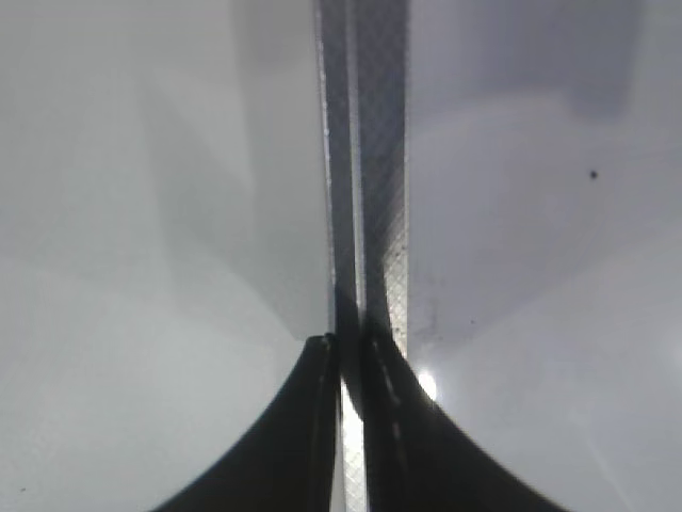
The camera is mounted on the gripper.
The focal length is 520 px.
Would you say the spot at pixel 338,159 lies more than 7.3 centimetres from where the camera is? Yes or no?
Yes
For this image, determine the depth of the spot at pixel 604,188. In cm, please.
11.1 centimetres
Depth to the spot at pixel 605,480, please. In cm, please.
14.2 centimetres
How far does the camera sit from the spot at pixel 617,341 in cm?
12.4 centimetres
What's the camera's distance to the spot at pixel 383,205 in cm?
11.0 centimetres
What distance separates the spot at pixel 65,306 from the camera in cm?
11.7 centimetres
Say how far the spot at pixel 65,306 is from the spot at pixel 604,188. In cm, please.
12.0 centimetres
